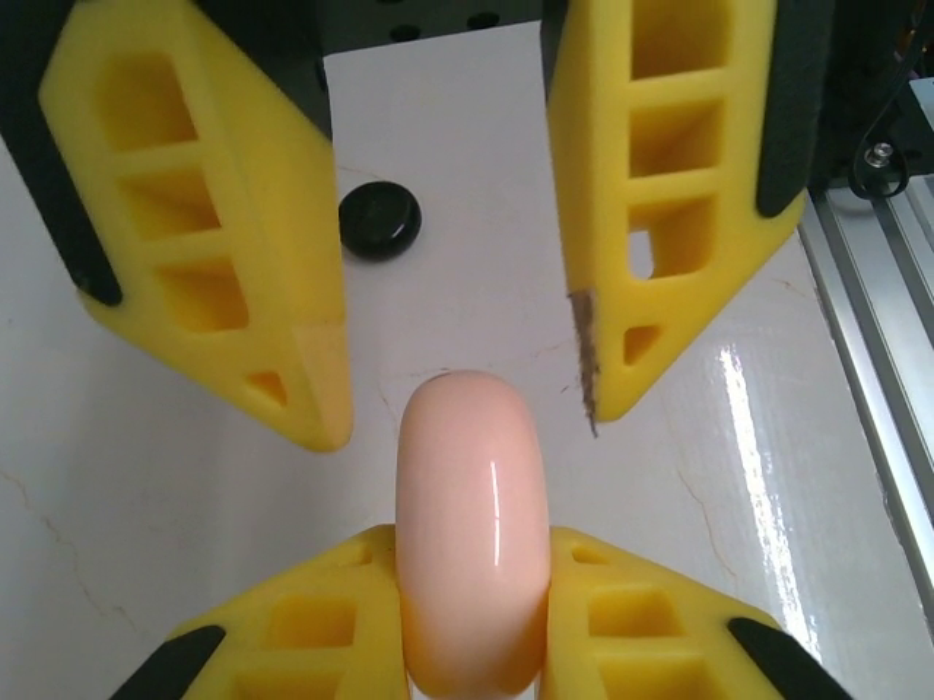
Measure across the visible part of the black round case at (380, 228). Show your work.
True size ≈ 4.7 cm
Opposite edges: (380, 181), (380, 260)
Apparent size = 260 − 181 = 79 px
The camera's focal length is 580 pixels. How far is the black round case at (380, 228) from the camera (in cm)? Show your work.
Distance = focal length × true size / apparent size = 580 × 4.7 / 79 = 34.5 cm
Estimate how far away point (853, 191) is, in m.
0.311
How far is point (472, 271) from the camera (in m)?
0.320
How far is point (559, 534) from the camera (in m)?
0.083
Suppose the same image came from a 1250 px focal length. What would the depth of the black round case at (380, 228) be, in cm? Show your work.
Distance = focal length × true size / apparent size = 1250 × 4.7 / 79 = 74.4 cm
